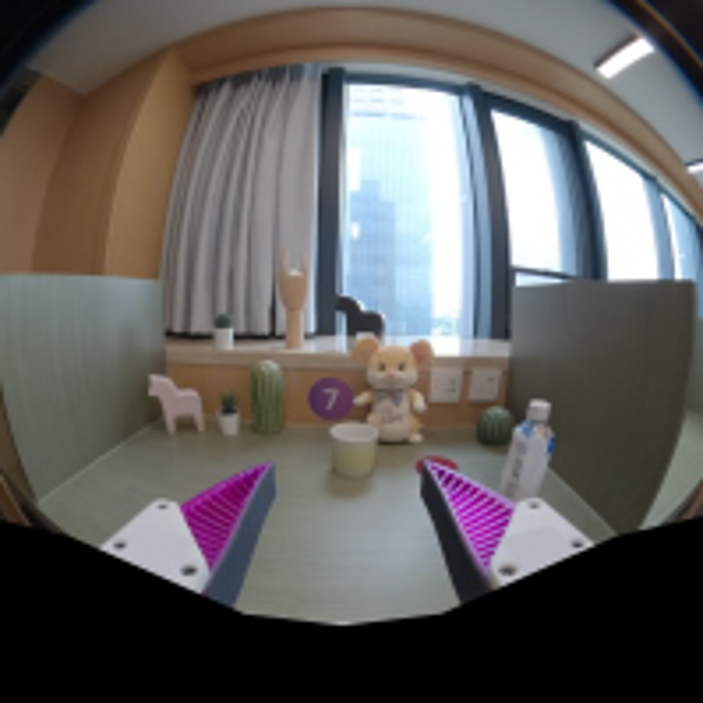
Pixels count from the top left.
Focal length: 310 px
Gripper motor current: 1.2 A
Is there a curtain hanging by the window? Yes, a grey curtain hangs to the left of the window.
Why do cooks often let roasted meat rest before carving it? Resting helps the meat hold on to its juices when it is cut.
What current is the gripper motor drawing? The gripper motor is drawing 1.2 A.
distance from camera to the small plush toy at (393, 383)? about 0.698 m
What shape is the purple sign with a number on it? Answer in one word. Round
what depth is the desk at (337, 552) at about 0.360 m
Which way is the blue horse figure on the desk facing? The horse figure on the desk is pink rather than blue, and it faces left.
